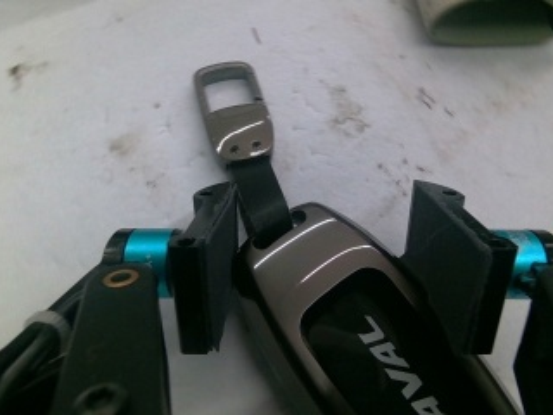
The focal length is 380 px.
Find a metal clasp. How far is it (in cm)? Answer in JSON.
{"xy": [237, 125], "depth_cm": 11.2}
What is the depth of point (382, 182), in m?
0.122
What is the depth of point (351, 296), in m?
0.084
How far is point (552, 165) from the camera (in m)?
0.128
